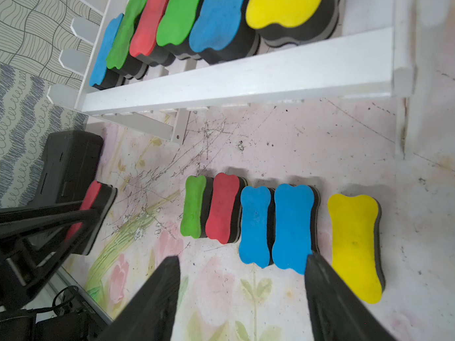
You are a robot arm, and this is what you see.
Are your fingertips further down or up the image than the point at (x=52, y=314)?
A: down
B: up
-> B
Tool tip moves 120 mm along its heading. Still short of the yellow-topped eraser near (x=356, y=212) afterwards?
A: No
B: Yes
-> A
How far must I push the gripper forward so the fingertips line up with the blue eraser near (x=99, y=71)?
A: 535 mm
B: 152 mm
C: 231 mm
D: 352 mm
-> B
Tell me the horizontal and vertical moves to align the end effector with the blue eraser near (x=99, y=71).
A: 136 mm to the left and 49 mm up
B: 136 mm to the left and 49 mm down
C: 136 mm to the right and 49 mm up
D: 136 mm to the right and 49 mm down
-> A
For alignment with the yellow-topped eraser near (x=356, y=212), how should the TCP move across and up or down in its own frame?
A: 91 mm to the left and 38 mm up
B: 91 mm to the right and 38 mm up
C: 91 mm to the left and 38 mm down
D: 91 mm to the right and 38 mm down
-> D
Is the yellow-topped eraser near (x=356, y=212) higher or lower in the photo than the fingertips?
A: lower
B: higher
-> B
